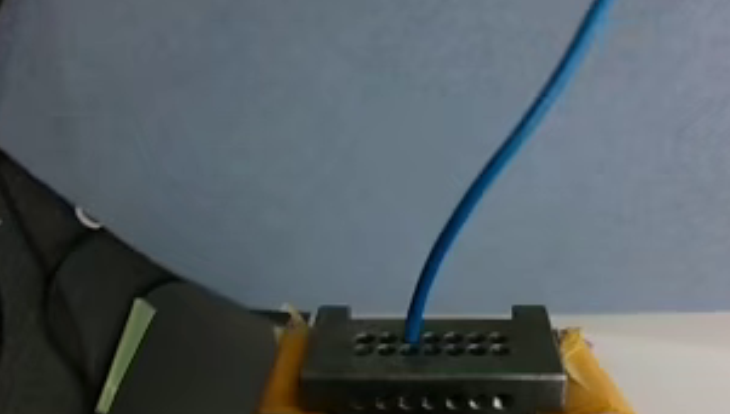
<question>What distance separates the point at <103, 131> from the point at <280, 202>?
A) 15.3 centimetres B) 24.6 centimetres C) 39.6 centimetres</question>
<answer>A</answer>
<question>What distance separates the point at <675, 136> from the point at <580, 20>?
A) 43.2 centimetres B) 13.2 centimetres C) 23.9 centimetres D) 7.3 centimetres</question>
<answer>B</answer>
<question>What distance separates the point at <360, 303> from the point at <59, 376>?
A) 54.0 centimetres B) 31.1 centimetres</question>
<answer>B</answer>
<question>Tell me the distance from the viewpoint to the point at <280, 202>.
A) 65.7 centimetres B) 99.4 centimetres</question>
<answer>A</answer>
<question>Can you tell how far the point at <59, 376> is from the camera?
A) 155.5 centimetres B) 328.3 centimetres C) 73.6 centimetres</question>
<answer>C</answer>
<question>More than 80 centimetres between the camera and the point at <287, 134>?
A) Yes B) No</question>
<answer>B</answer>
